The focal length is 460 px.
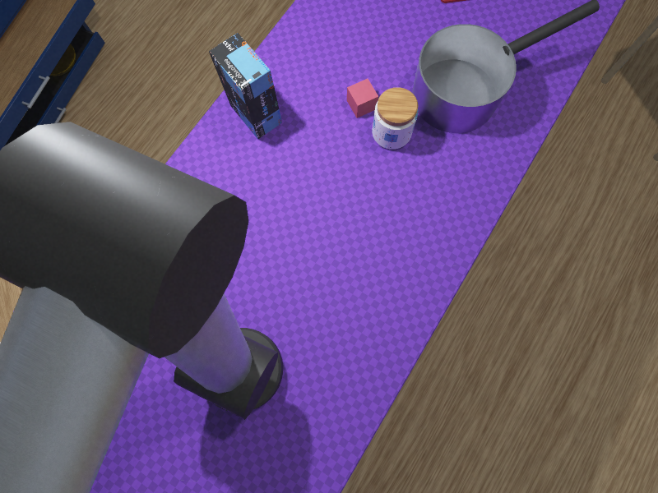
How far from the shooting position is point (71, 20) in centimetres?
166.5

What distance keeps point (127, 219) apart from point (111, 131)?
1916 mm

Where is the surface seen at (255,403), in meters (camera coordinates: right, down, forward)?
(-0.107, 0.227, 0.673)

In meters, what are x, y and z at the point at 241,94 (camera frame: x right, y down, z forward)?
(-0.142, -0.248, 0.754)

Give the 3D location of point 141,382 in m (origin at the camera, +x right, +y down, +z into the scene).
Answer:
(-0.314, 0.228, 0.777)

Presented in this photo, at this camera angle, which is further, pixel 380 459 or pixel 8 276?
pixel 380 459

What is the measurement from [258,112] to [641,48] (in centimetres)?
193.2

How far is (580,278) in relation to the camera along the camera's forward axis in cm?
170.5

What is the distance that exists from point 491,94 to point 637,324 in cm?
122.6

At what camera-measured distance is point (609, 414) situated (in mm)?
1578

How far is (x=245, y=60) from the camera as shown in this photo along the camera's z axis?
0.751 m

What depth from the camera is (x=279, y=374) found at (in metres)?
0.744

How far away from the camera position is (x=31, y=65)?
65.81 inches

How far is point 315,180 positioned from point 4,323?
3.202ft

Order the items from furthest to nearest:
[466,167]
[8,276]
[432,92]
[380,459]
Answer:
[380,459] > [466,167] > [432,92] > [8,276]

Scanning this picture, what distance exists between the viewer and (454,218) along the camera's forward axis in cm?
84.3

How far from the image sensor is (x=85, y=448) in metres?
0.260

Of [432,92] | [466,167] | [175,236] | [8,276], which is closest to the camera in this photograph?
[175,236]

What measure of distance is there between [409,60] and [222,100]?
1.252 ft

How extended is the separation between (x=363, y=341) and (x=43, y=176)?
2.043 ft

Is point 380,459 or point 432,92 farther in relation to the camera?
point 380,459

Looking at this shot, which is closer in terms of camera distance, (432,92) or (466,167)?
(432,92)

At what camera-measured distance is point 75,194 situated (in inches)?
9.01
